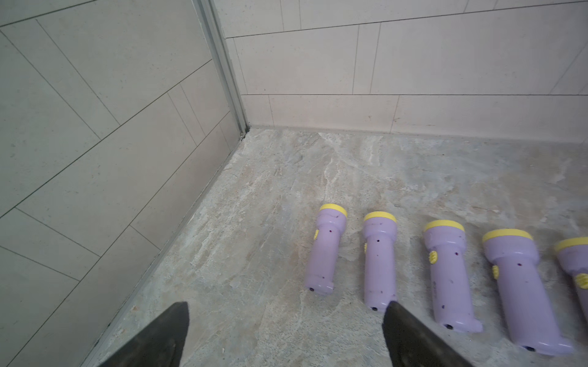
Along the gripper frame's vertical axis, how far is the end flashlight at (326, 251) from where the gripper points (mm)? 106 down
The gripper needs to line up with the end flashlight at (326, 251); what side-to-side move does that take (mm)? 55 to the right
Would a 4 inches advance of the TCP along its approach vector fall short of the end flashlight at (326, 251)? Yes
